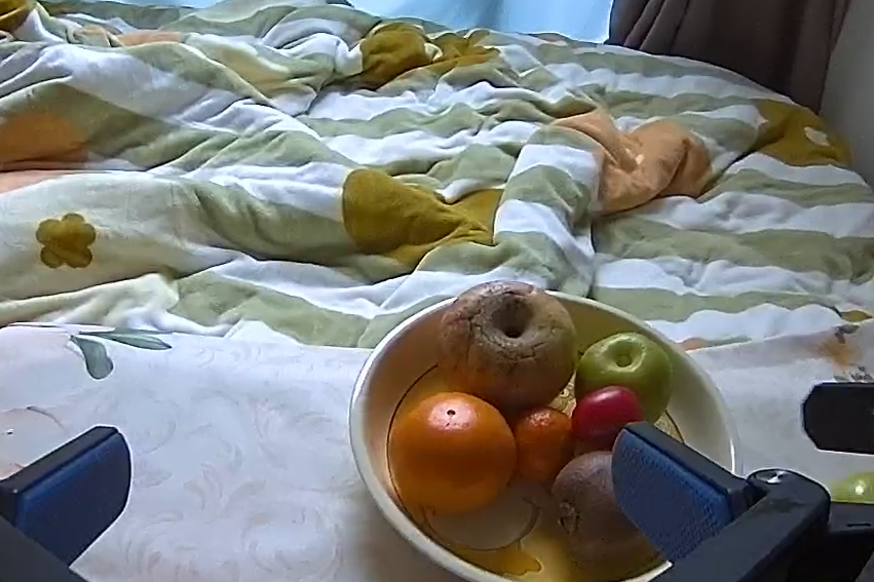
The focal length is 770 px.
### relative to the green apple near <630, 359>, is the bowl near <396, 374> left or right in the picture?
Left

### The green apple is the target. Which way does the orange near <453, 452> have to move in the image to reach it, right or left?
Right

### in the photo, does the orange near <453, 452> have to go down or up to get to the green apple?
Up

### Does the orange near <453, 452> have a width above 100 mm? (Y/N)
N

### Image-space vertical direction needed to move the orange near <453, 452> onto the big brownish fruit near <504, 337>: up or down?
Up

